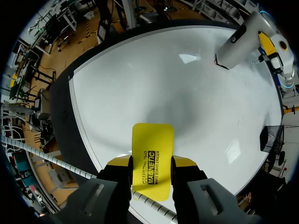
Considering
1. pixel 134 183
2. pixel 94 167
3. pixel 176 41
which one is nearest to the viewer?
pixel 134 183

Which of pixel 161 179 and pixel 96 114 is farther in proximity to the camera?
pixel 96 114

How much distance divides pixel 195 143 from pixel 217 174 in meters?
0.112

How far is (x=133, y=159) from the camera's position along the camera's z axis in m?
0.099

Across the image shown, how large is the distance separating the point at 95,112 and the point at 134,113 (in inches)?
3.38

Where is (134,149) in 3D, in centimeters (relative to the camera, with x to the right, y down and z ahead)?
(-1.8, 3.7, 10.0)

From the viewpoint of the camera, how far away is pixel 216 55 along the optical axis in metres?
0.188

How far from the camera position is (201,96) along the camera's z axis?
180 mm

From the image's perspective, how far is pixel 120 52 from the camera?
19.2 centimetres

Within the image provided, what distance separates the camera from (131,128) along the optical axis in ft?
0.583

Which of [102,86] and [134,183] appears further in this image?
[102,86]

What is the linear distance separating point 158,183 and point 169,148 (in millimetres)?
44

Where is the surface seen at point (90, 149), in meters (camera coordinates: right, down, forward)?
(-0.135, 0.076, 0.175)

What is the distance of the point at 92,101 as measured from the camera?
0.602ft

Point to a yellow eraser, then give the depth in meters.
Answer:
[151,156], 0.101 meters

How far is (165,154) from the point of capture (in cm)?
10.2

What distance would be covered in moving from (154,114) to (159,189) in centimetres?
12.5

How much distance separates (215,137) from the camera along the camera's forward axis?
173 millimetres
